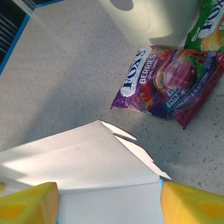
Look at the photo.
Prompt: I need the approach-axis distance from the fingertips to the purple candy bag @ x=170, y=86. No need to be exact. Reply in plain English.
Response: Looking down the gripper's axis, the fingertips are behind the purple candy bag @ x=170, y=86 by 207 millimetres.

Prompt: is the purple candy bag @ x=170, y=86 left of the jaws
Reply YES or NO.
Response: NO

